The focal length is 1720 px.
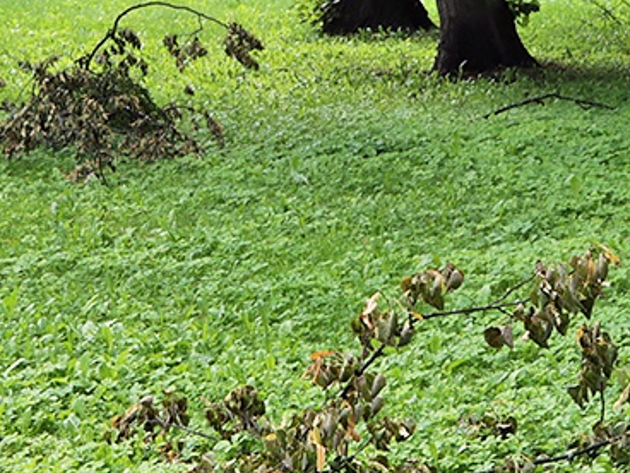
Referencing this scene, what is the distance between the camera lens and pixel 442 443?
233 inches

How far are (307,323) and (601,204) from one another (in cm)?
247

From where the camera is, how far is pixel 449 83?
47.9ft

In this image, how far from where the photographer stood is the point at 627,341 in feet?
22.1

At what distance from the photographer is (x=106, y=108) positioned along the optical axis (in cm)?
1200

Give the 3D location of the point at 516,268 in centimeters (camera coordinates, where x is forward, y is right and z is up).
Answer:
(809, 94, -15)

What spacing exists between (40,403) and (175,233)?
9.01ft

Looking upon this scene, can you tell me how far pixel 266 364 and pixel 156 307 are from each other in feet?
3.61

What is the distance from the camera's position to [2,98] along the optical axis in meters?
14.5

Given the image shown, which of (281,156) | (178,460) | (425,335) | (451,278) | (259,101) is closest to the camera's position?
(451,278)

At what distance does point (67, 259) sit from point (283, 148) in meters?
3.31

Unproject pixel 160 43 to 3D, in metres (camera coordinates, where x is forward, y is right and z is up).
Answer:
(19.48, -1.75, 2.18)

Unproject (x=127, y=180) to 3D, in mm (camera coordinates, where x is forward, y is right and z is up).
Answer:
(10842, -1186, 352)

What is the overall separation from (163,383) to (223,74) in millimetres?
9883

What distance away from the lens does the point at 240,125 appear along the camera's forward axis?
42.5ft

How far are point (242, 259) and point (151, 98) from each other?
194 inches

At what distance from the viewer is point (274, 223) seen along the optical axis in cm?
936

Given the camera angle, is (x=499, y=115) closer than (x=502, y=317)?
No

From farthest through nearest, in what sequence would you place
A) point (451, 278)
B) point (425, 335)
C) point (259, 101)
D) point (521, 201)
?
1. point (259, 101)
2. point (521, 201)
3. point (425, 335)
4. point (451, 278)

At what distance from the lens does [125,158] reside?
37.8 ft

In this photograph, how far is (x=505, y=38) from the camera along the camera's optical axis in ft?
49.8

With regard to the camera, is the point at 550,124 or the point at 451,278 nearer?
the point at 451,278
